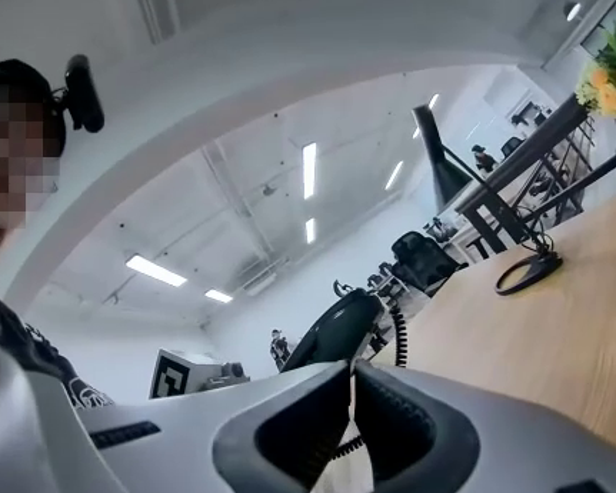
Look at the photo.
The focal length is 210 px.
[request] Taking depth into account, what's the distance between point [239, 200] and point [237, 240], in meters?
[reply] About 1.06 meters
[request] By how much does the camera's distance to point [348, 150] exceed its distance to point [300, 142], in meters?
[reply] About 0.64 meters
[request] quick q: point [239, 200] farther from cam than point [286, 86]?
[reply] Yes
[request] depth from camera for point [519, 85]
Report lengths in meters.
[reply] About 2.42 meters
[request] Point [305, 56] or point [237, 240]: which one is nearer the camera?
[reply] Point [305, 56]
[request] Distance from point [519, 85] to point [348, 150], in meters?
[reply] About 3.91 meters
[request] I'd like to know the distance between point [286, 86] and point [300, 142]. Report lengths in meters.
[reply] About 2.39 meters
